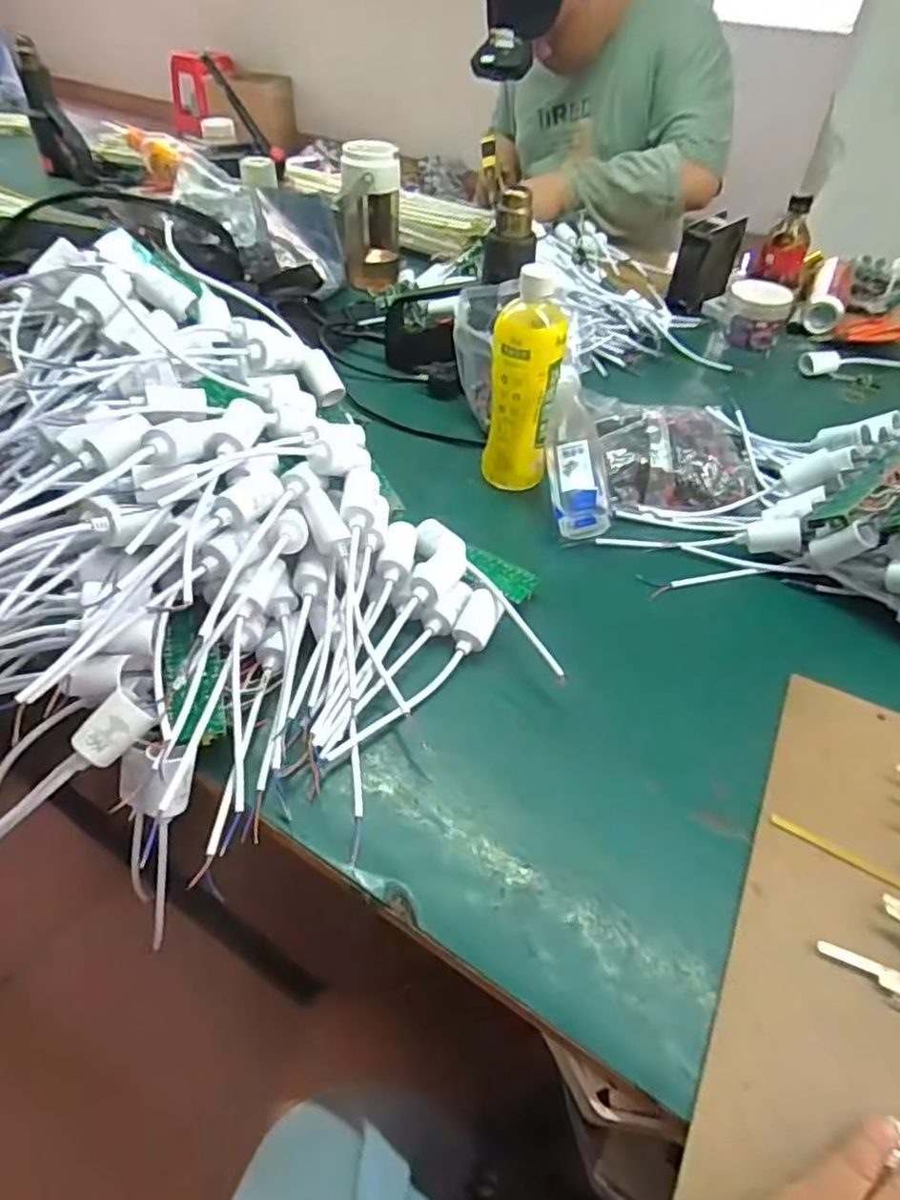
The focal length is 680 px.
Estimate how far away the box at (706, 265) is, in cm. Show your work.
Endpoints: (720, 216), (692, 316)
Real span ≈ 14.9 cm
Span in pixels = √((720 − 692)² + (316 − 216)²) = 104 px
Depth = focal length × real span / span in pixels = 680 × 14.9 / 104 = 97.4 cm
